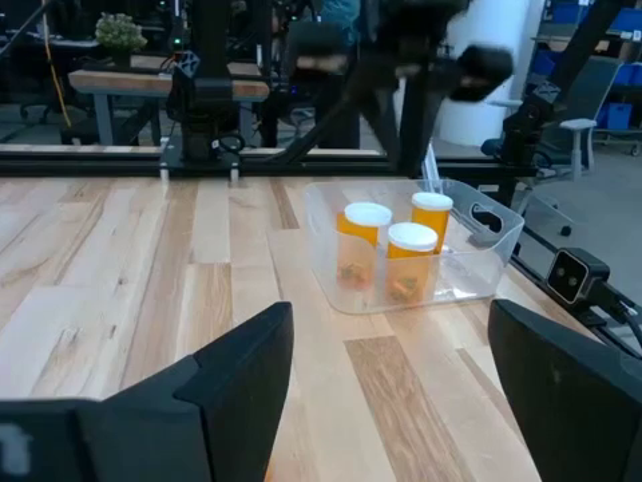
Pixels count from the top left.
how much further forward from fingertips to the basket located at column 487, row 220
36.8 centimeters
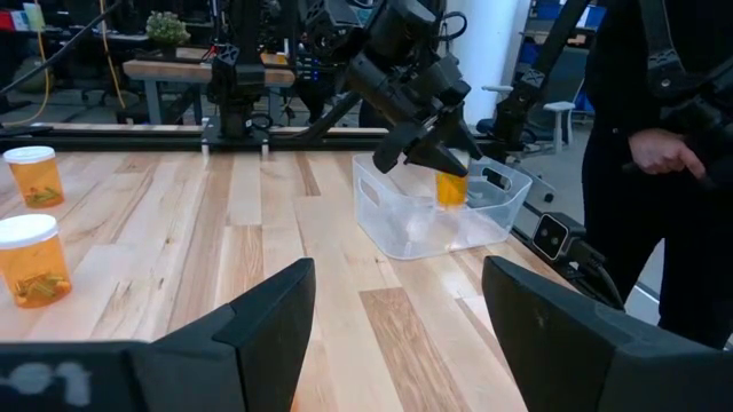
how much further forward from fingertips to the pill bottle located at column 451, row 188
36.4 centimeters
